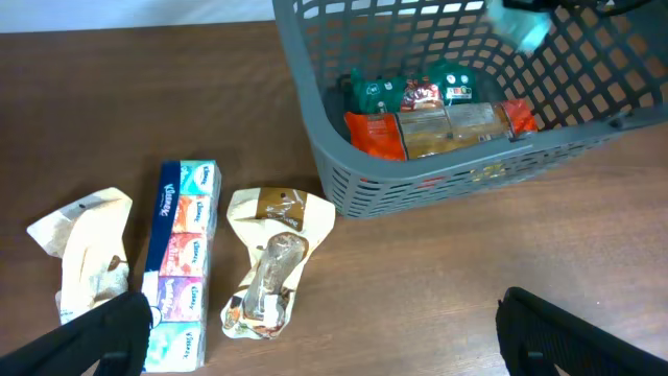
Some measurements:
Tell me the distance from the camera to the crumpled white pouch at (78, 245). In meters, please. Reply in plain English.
The depth of the crumpled white pouch at (78, 245) is 0.416 m.

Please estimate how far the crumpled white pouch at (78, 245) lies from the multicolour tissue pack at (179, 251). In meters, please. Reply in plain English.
The crumpled white pouch at (78, 245) and the multicolour tissue pack at (179, 251) are 0.122 m apart.

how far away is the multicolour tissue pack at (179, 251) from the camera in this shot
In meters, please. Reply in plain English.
Judging by eye, the multicolour tissue pack at (179, 251) is 0.426 m from the camera.

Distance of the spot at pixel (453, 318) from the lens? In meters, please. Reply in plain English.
From where the picture was taken, the spot at pixel (453, 318) is about 0.483 m away.

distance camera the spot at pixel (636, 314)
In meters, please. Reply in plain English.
In this image, the depth of the spot at pixel (636, 314) is roughly 0.511 m.

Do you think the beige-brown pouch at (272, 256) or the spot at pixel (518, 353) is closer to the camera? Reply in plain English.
In the comparison between the beige-brown pouch at (272, 256) and the spot at pixel (518, 353), the closer to the camera is the spot at pixel (518, 353).

